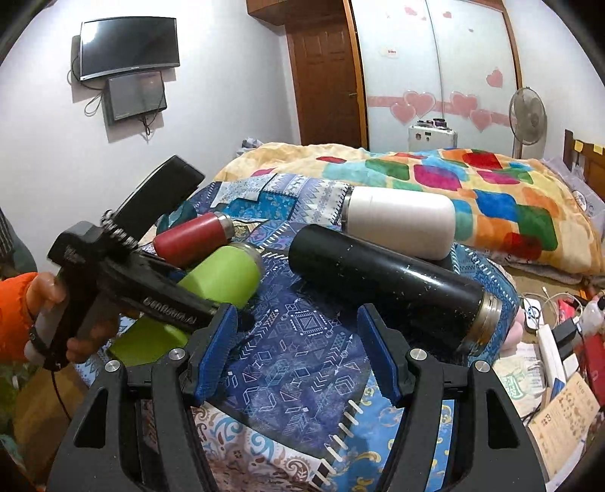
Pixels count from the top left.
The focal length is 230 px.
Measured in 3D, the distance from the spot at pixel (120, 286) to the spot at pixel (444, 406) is 23.6 cm.
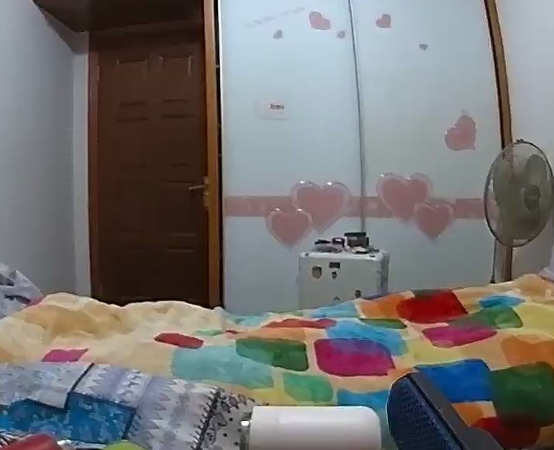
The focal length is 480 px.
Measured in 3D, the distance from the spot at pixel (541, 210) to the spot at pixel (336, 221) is 99.1 cm.
